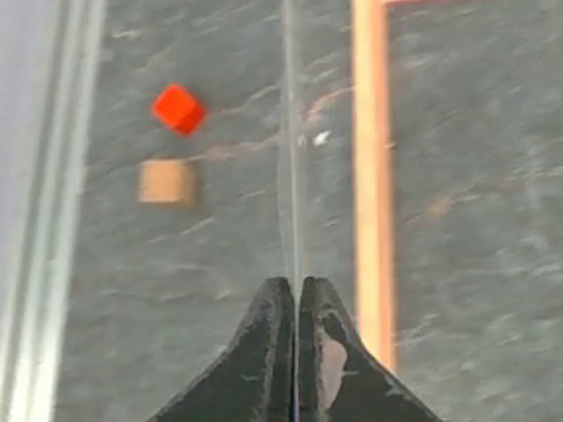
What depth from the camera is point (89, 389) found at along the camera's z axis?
23.85 inches

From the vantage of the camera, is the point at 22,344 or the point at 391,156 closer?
the point at 391,156

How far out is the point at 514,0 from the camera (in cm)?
57.5

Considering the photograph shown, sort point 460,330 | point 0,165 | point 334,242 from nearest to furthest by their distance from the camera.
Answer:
point 460,330 → point 334,242 → point 0,165

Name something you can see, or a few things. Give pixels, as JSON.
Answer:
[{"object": "clear sheet", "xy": [283, 71]}]

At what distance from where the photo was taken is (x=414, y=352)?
0.55 meters

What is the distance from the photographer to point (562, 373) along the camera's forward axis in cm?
51.8

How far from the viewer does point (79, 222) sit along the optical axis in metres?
0.64

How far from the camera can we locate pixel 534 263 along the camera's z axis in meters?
0.54

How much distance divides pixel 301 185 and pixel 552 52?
19.2cm

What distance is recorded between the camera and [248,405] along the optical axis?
3.53 inches

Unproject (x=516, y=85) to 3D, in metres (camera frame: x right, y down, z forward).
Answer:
(0.158, -0.084, 0.562)

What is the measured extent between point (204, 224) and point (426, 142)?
0.546ft

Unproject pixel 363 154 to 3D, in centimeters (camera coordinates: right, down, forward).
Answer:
(5.6, -3.8, 57.2)

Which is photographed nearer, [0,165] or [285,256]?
[285,256]

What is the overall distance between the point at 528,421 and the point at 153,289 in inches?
10.56

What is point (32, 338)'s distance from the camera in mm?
629

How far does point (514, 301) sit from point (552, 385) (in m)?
0.06
